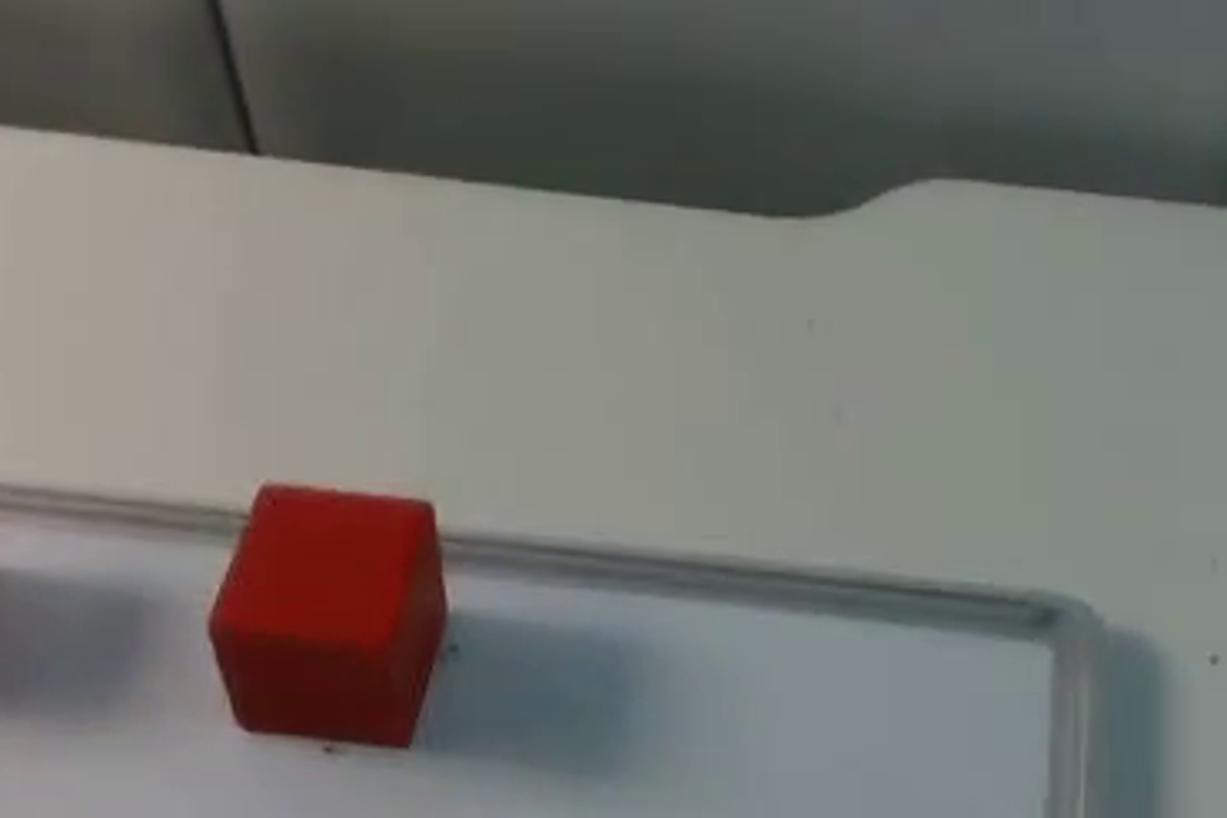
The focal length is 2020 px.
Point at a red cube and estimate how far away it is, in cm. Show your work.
Pixel: (334, 603)
Edge pixels: (315, 735), (341, 493)
Size in the image = sqrt((341 - 315)^2 + (735 - 493)^2) = 243 px
Real size: about 6.8 cm
Depth = focal length * real size / size in the image = 2020 * 6.8 / 243 = 56.5 cm
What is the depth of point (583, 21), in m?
0.728
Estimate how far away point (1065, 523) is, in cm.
62.5
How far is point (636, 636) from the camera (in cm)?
59.1
